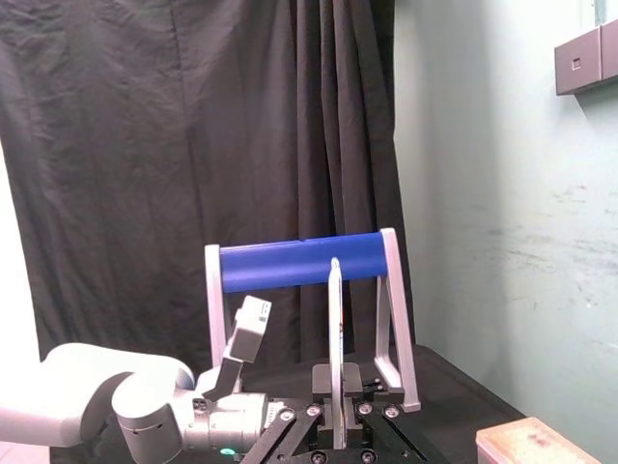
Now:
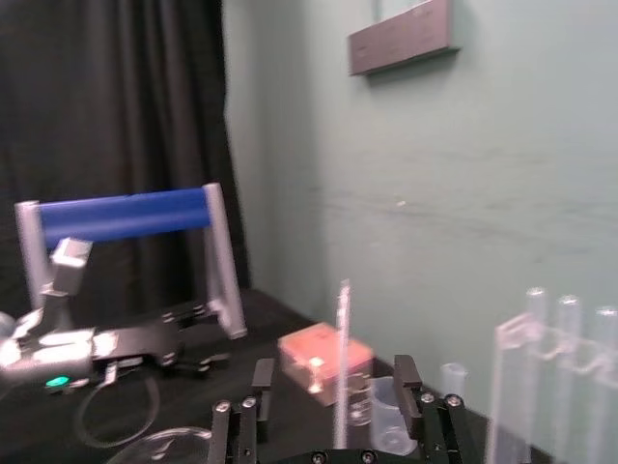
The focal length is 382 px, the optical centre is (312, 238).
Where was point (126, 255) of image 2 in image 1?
[287, 294]
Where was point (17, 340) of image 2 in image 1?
[195, 400]
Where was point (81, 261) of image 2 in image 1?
[263, 326]
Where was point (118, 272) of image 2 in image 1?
[279, 309]
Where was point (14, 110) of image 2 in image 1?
[206, 159]
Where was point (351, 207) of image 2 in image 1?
[549, 256]
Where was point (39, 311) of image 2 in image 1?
[215, 372]
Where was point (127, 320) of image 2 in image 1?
[286, 369]
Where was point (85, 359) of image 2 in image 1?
[254, 432]
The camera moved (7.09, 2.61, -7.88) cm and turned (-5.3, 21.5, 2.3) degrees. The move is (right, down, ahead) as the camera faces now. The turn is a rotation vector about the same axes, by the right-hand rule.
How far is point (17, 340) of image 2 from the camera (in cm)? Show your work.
Match in image 1: (195, 400)
Lens distortion: small
Without the rotation = (195, 400) rotated by (5.3, -21.5, -2.3) degrees = (25, 397)
Parallax in y = 397 − 340 = 57 px
Pixels from centre = 397 − 238 = 159 px
Depth = (focal length × move down − pixels from centre × move ahead) / parallax = (382 × 2.61 − 159 × (-7.88)) / 57 = (997.02 − (-1252.92)) / 57 = 2249.94 / 57 = 39.5 cm
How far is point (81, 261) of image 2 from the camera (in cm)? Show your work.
Match in image 1: (263, 326)
Lens distortion: small
Without the rotation = (263, 326) rotated by (5.3, -21.5, -2.3) degrees = (108, 303)
Parallax in y = 303 − 261 = 42 px
Pixels from centre = 303 − 238 = 65 px
Depth = (focal length × move down − pixels from centre × move ahead) / parallax = (382 × 2.61 − 65 × (-7.88)) / 42 = (997.02 − (-512.2)) / 42 = 1509.22 / 42 = 35.9 cm
